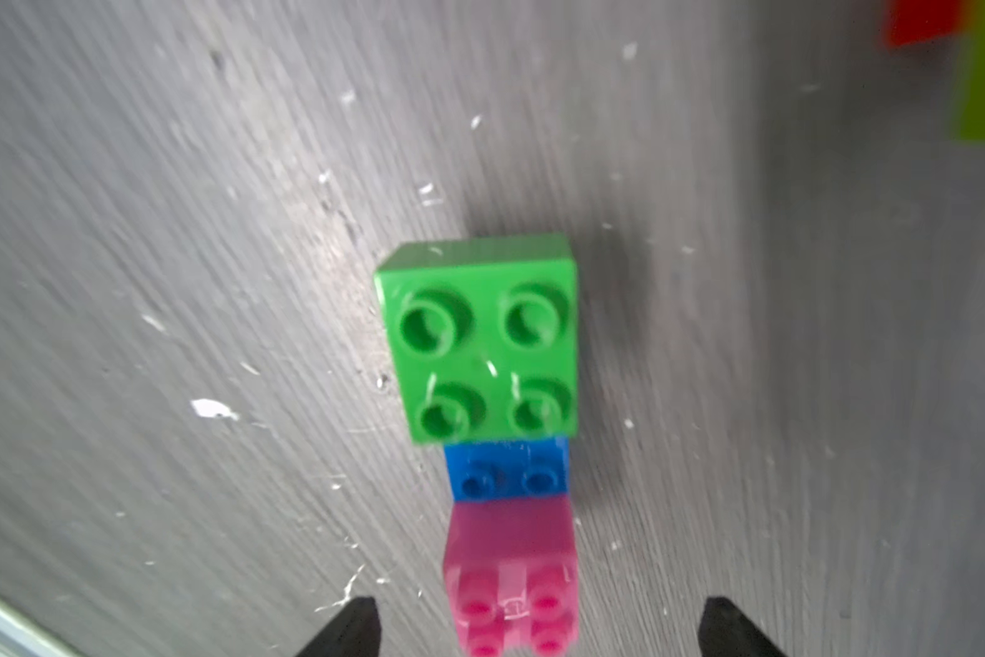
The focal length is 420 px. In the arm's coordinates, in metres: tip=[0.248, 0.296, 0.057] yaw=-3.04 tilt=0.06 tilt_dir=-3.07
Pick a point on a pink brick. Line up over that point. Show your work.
Pink brick: pixel (510, 578)
Spot straight below the gripper: (555, 611)
Error right in the image ≈ -0.010 m
Error up in the image ≈ 0.008 m
Image right, in the arm's axes = (cos(yaw), sin(yaw)) = (cos(-3.04), sin(-3.04)) = (-0.995, -0.101)
Image up, in the arm's axes = (-sin(yaw), cos(yaw)) = (0.101, -0.995)
Move = error right × image right + error up × image up = -0.010 × (-0.995, -0.101) + 0.008 × (0.101, -0.995) = (0.011, -0.007) m
New position = tip + move = (0.248, 0.296) + (0.011, -0.007) = (0.259, 0.289) m
Length of the move = √(0.011² + (-0.007)²) = 0.013 m
Already lined up (within 0.02 m)? 0.013 < 0.02, so yes
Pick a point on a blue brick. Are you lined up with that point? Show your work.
Blue brick: pixel (508, 478)
Spot straight below the gripper: (555, 611)
Error right in the image ≈ -0.011 m
Error up in the image ≈ 0.021 m
Image right, in the arm's axes = (cos(yaw), sin(yaw)) = (cos(-3.04), sin(-3.04)) = (-0.995, -0.101)
Image up, in the arm's axes = (-sin(yaw), cos(yaw)) = (0.101, -0.995)
Move = error right × image right + error up × image up = -0.011 × (-0.995, -0.101) + 0.021 × (0.101, -0.995) = (0.013, -0.020) m
New position = tip + move = (0.248, 0.296) + (0.013, -0.020) = (0.261, 0.276) m
Length of the move = √(0.013² + (-0.020)²) = 0.024 m
Lined up (within 0.02 m)? 0.024 ≥ 0.02, so no
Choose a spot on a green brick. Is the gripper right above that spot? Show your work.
Green brick: pixel (485, 338)
Spot straight below the gripper: (555, 611)
Error right in the image ≈ -0.012 m
Error up in the image ≈ 0.062 m
Image right, in the arm's axes = (cos(yaw), sin(yaw)) = (cos(-3.04), sin(-3.04)) = (-0.995, -0.101)
Image up, in the arm's axes = (-sin(yaw), cos(yaw)) = (0.101, -0.995)
Move = error right × image right + error up × image up = -0.012 × (-0.995, -0.101) + 0.062 × (0.101, -0.995) = (0.018, -0.060) m
New position = tip + move = (0.248, 0.296) + (0.018, -0.060) = (0.266, 0.236) m
Length of the move = √(0.018² + (-0.060)²) = 0.063 m
Lined up (within 0.02 m)? 0.063 ≥ 0.02, so no
